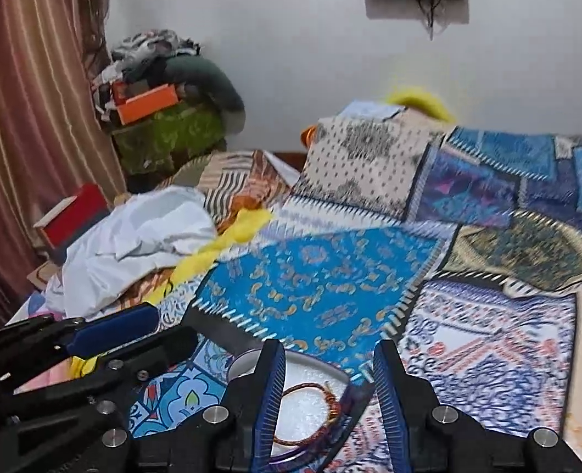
The depth of the spot at 333,200 is 0.61 meters.
In the comparison between the spot at 103,23 and the spot at 297,320, the closer to the camera is the spot at 297,320.
The range from the camera to the spot at 191,55 is 1.45 meters.
Looking at the spot at 342,411 and the spot at 327,24, the camera sits closer to the spot at 342,411.
The spot at 342,411 and the spot at 150,43 are 1.78 meters apart.
From the viewpoint of this photo, the spot at 150,43 is 1.40 meters away.
